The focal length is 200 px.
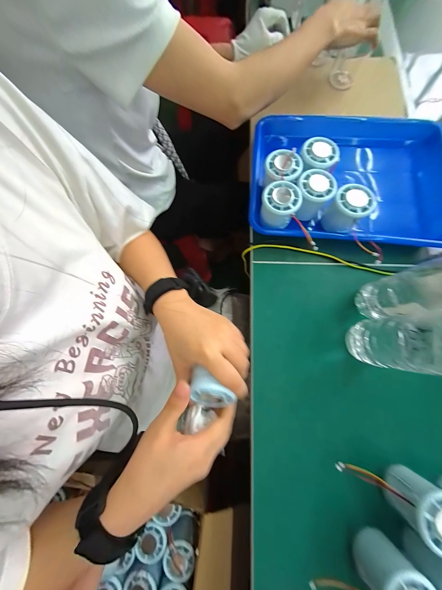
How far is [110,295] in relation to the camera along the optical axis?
0.230 metres

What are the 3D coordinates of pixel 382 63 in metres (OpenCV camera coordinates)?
(0.347, -0.498, 0.425)

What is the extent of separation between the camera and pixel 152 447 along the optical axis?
0.190 metres

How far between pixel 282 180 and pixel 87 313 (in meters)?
0.314

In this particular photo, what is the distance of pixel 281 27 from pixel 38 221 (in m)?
0.592

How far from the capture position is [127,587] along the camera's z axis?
1.110 feet

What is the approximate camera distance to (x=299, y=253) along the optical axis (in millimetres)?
335

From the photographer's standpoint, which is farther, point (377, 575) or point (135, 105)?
point (135, 105)

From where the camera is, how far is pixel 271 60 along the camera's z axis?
0.275m

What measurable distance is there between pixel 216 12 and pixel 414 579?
169.6 centimetres

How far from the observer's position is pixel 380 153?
39.6 cm

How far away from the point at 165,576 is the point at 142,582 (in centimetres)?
3.9

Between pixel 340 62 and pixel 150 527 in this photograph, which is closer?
pixel 150 527

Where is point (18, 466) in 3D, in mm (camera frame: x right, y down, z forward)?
(-132, 112, 129)

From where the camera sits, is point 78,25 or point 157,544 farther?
point 157,544

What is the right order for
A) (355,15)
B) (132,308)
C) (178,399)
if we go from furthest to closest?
(355,15), (132,308), (178,399)

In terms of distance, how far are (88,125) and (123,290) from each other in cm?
28.4

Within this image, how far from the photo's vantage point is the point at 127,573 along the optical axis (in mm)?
346

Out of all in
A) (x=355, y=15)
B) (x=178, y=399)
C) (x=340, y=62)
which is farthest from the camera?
(x=340, y=62)

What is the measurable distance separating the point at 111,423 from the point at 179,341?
0.123 m

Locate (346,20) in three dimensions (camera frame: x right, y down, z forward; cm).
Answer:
(19.9, -43.6, 31.3)

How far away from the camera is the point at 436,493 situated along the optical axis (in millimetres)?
214

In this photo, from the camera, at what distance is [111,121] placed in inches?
12.84
